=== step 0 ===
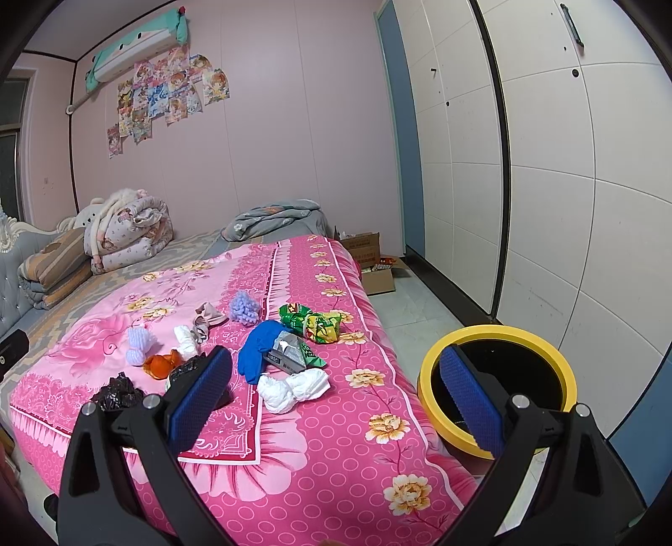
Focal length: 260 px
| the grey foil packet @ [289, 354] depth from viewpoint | 0.313m |
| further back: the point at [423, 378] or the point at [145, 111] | The point at [145, 111] |
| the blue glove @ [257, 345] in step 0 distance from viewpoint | 0.339m |
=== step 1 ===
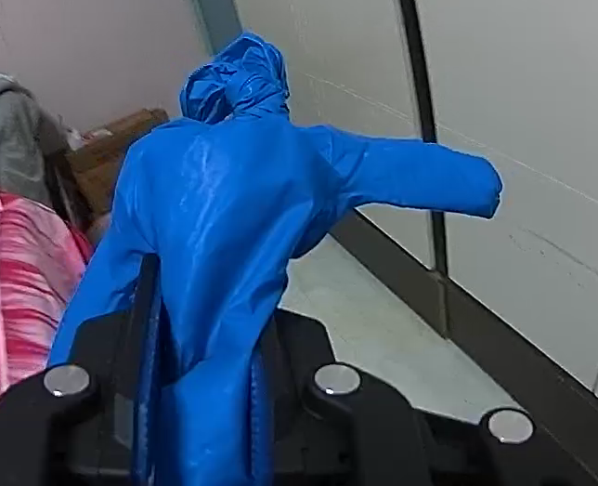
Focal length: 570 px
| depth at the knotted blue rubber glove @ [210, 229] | 0.099m |
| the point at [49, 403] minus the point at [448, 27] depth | -0.617m |
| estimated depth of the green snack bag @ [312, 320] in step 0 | 0.389m |
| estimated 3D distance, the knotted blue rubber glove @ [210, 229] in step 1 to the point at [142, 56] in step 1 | 1.775m |
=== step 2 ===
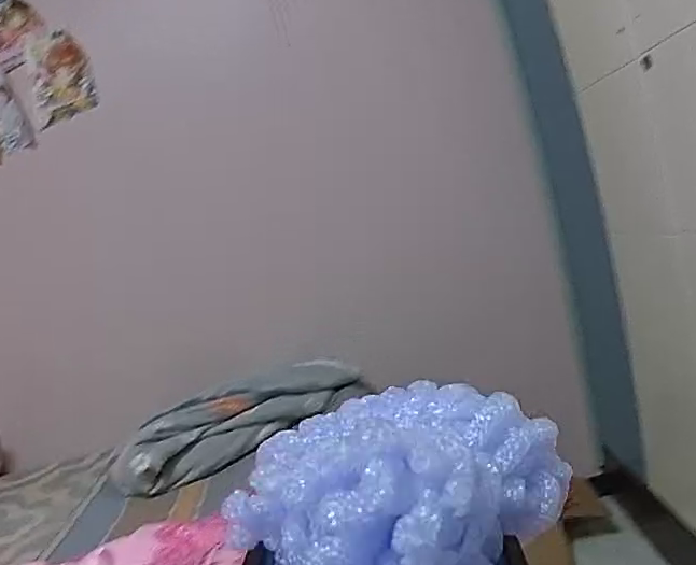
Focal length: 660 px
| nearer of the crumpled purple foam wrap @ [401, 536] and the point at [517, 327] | The crumpled purple foam wrap @ [401, 536] |
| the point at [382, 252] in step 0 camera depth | 2.025m |
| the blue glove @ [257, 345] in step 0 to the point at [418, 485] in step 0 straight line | 0.269m |
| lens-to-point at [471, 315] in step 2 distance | 1.817m |
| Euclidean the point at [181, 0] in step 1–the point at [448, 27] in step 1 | 1.241m |
